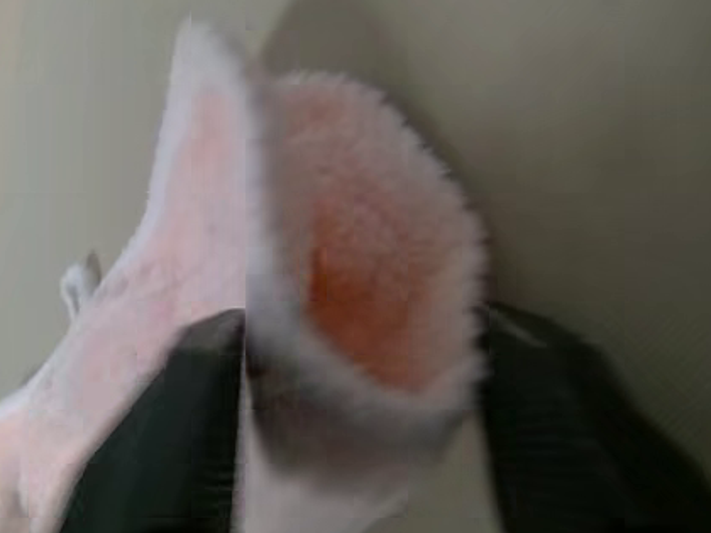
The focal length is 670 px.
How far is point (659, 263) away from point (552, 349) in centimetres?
1.7

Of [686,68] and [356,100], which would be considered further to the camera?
[356,100]

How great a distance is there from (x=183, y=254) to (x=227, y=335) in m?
0.067

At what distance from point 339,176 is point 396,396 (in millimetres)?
39

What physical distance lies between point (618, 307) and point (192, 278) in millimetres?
83

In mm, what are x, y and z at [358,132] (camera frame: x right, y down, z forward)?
(0, -22, 110)

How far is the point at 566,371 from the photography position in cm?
7.6

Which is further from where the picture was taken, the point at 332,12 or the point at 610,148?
the point at 332,12

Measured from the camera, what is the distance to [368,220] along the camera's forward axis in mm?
103

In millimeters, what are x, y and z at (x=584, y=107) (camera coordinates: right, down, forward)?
(29, -20, 89)

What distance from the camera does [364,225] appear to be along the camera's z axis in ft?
0.338

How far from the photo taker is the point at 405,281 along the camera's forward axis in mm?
98

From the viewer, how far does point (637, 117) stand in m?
0.084

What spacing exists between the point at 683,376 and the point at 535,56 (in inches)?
1.78

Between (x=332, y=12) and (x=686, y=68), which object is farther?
(x=332, y=12)

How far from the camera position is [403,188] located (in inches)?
4.10

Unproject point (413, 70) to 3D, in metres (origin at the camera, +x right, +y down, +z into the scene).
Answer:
(0.009, -0.031, 0.107)

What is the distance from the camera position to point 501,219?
0.311 ft

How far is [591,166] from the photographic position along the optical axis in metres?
0.088

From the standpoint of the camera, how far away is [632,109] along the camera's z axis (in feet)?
0.278
